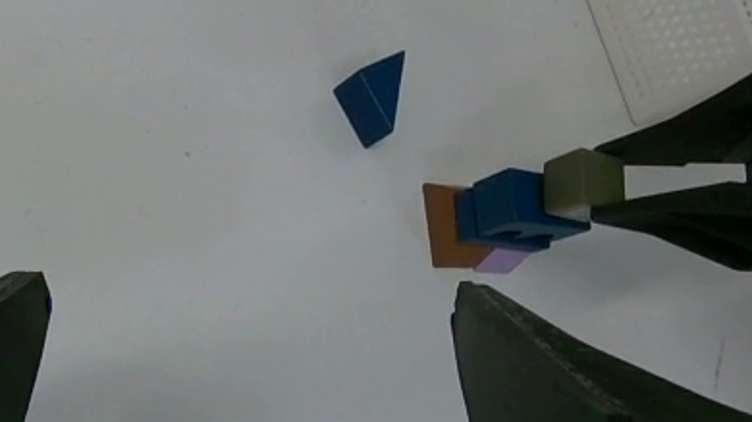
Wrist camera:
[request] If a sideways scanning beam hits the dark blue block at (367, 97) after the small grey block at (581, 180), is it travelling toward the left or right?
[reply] Left.
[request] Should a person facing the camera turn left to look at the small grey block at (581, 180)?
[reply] Yes.
